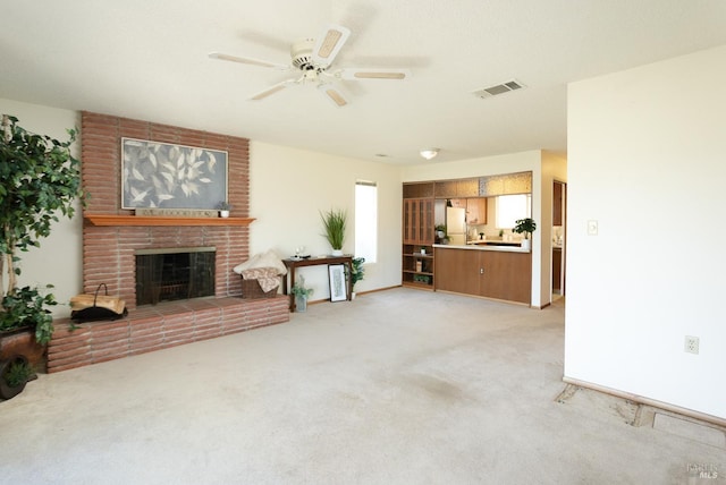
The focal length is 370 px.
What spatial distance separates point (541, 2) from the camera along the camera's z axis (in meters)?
1.94

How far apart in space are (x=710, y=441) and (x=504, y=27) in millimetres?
2759

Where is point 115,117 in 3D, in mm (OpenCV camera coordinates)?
(-2723, -1377, 4059)

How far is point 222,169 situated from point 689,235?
4.83m

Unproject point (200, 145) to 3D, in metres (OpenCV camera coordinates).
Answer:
(-2.08, -1.24, 4.71)

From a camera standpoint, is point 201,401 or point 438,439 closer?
point 438,439

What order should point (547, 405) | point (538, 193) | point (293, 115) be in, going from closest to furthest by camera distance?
point (547, 405), point (293, 115), point (538, 193)

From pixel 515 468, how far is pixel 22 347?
3600mm

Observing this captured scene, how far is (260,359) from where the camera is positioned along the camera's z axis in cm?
350

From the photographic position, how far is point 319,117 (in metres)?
4.01

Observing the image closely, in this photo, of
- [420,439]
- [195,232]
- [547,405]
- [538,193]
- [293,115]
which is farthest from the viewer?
[538,193]

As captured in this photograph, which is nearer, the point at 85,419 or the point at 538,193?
the point at 85,419

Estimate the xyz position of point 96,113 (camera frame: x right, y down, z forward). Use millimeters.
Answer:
(-2837, -1373, 3939)

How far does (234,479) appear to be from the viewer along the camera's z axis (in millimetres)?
1843

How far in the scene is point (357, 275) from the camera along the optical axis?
6508mm

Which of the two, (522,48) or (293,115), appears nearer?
(522,48)

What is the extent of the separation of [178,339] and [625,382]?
13.5 feet

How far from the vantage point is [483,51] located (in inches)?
97.8

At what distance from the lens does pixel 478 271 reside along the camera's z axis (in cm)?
654

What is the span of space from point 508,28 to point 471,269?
192 inches

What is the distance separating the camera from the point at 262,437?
2207 mm

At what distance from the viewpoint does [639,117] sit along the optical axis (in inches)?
106

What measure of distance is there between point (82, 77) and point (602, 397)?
4762 mm
